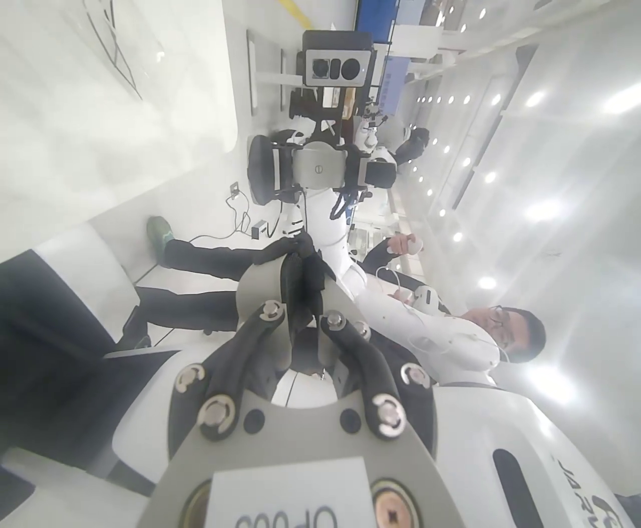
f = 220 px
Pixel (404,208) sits 6.45 m from the camera.
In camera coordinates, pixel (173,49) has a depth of 0.32 m.
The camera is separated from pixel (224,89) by 0.45 m.
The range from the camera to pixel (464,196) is 5.11 m.
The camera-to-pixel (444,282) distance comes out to 5.16 m.
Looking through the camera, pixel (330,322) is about 0.09 m away.
